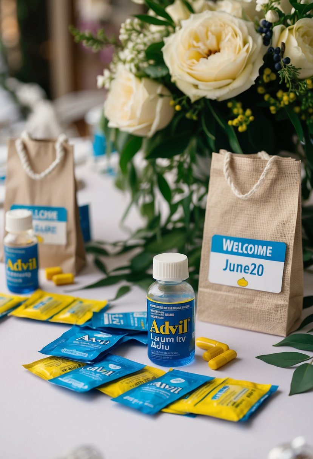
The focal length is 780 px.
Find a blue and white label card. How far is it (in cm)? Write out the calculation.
Position in the image: (247, 263)
Endpoints: (210, 257), (283, 269)
Size in the image = √((283 − 210)² + (269 − 257)²) = 74 px
True size ≈ 5.9 cm
Distance from the camera = focal length × true size / size in the image = 780 × 5.9 / 74 = 62.2 cm
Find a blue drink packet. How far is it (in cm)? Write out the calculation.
Position in the image: (161, 391)
Endpoints: (113, 401), (210, 376)
Size in the image = √((210 − 113)² + (401 − 376)²) = 100 px
True size ≈ 6.7 cm
Distance from the camera = focal length × true size / size in the image = 780 × 6.7 / 100 = 52.3 cm
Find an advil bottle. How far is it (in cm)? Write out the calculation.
Position in the image: (170, 312)
Endpoints: (170, 253), (170, 365)
Size in the image = 365 − 253 = 112 px
True size ≈ 8.0 cm
Distance from the camera = focal length × true size / size in the image = 780 × 8.0 / 112 = 55.7 cm
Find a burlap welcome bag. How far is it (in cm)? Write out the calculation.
Position in the image: (257, 261)
Endpoints: (251, 329), (254, 154)
Size in the image = √((254 − 251)² + (329 − 154)²) = 175 px
True size ≈ 13.7 cm
Distance from the camera = focal length × true size / size in the image = 780 × 13.7 / 175 = 61.1 cm
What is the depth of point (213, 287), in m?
0.63
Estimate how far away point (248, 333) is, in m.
0.61
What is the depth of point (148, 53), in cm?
67.6
